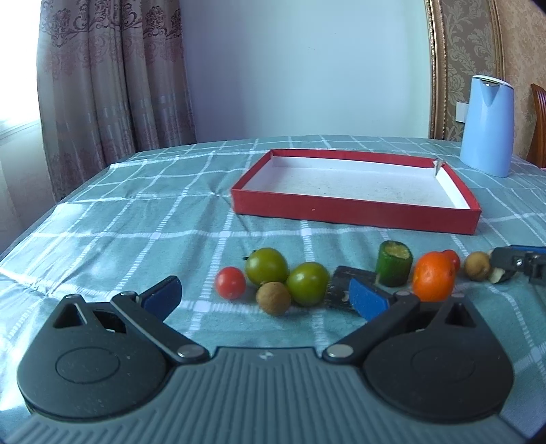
deeper of the red tomato at column 230, row 282 and the red box at column 355, row 210:
red box
straight-line distance the longan at column 274, row 298 to the cucumber chunk at column 393, row 263 (centimetres):
10
range the red box at column 355, row 210 to the red tomato at column 230, row 282 (centimetres):
16
width across the red tomato at column 230, row 282 (centimetres):
3
range to the cucumber chunk at column 393, row 263 (centimetres):
19
